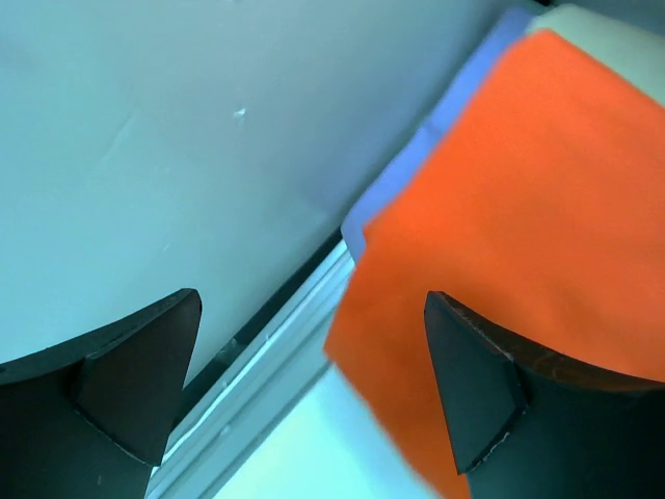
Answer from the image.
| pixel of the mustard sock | Mustard sock not visible |
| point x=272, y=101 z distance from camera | 22.7 centimeters |
